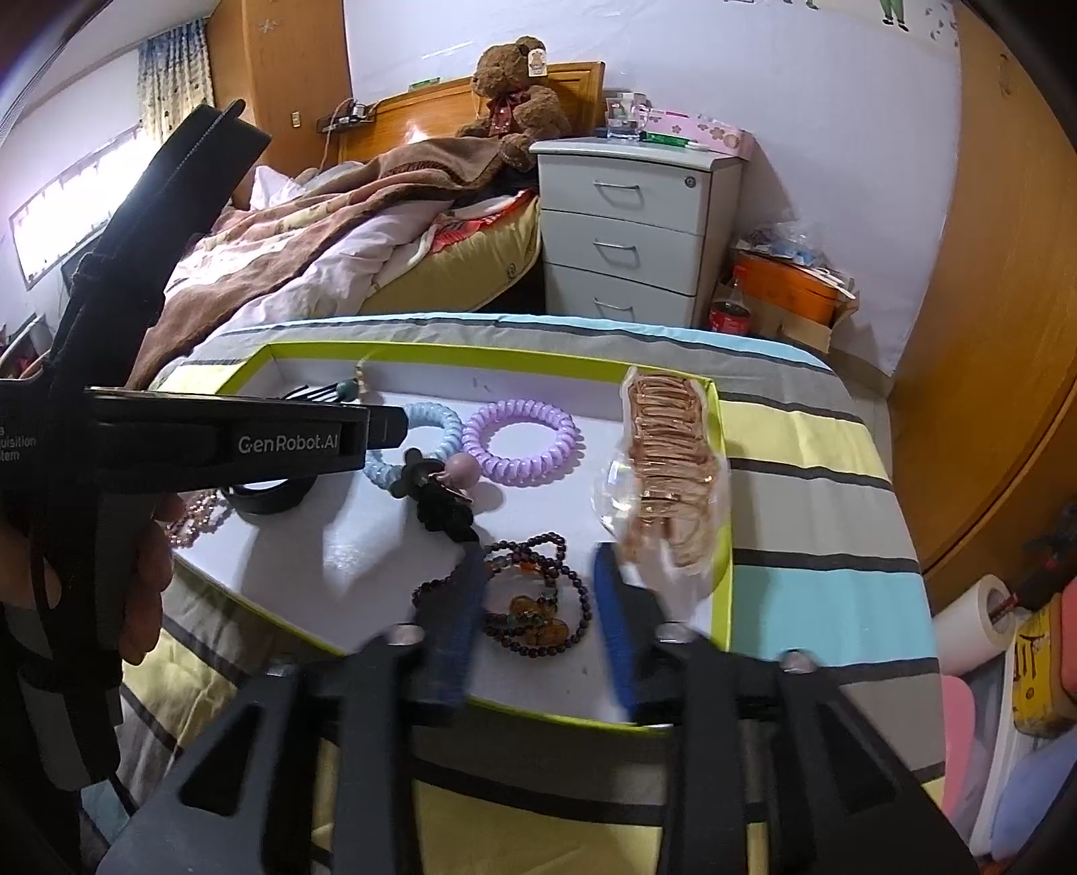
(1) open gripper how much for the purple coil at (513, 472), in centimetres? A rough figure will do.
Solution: About 5 centimetres
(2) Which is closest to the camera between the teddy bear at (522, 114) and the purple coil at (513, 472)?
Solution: The purple coil
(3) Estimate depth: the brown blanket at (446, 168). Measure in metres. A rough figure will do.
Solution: About 0.82 metres
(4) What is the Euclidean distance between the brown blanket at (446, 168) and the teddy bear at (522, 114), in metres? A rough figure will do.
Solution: About 0.24 metres
